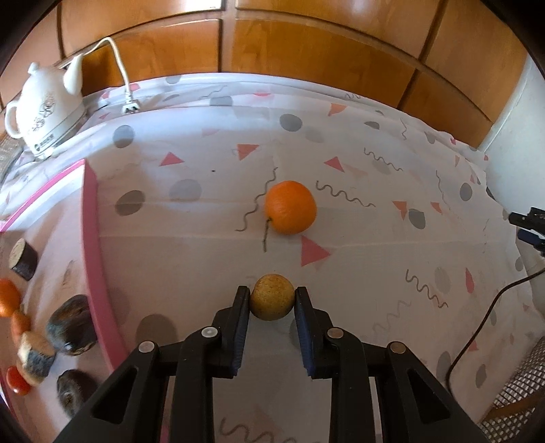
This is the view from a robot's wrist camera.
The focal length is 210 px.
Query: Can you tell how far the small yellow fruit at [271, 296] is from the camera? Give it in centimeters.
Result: approx. 10.7 cm
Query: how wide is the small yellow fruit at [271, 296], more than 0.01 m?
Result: yes
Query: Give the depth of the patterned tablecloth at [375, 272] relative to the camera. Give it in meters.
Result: approx. 0.164 m
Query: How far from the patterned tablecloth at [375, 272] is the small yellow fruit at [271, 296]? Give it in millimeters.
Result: approx. 107 mm
